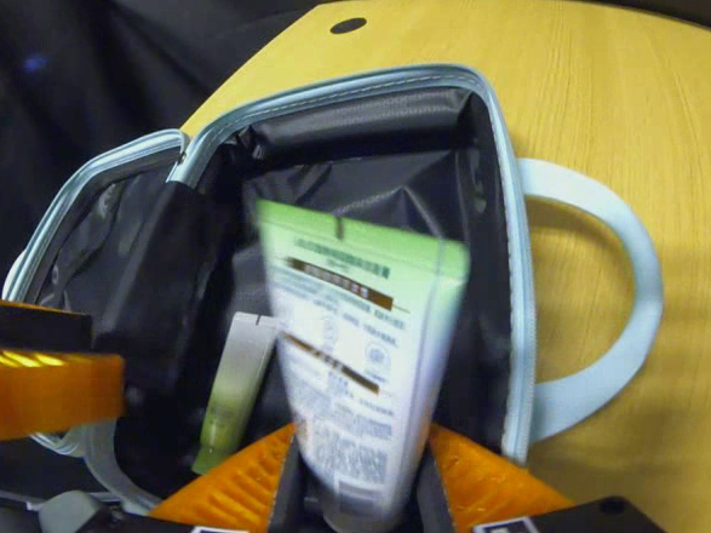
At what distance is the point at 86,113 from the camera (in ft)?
1.857

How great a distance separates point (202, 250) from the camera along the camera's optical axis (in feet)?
0.874

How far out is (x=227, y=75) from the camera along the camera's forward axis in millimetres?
708

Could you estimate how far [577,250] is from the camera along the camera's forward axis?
22.5cm

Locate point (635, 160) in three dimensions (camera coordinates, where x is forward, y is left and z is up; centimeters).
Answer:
(23.8, -22.1, 9.4)

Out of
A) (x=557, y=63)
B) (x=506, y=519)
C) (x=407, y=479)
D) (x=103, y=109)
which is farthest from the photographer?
(x=103, y=109)

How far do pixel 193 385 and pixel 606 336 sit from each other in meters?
0.267

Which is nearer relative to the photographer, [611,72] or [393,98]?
[393,98]

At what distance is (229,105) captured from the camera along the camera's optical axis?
1.465 ft

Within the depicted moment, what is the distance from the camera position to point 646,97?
25.8cm

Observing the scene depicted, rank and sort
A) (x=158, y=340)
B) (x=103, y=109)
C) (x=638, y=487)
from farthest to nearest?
(x=103, y=109) > (x=158, y=340) > (x=638, y=487)

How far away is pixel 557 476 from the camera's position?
0.166 m

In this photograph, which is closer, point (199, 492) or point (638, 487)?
point (199, 492)

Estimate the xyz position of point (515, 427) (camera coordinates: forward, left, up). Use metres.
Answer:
(0.119, -0.056, -0.064)

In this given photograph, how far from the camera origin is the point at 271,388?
0.769 feet

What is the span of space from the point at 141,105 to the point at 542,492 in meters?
0.889

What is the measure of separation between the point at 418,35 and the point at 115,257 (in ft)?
1.444

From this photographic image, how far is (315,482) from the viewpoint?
11.2cm

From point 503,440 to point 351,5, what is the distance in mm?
677

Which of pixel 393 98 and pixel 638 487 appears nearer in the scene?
pixel 638 487

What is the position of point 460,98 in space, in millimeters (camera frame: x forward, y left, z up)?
(225, -69, 124)

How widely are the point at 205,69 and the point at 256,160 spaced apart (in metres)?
0.584

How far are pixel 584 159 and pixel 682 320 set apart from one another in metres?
0.156
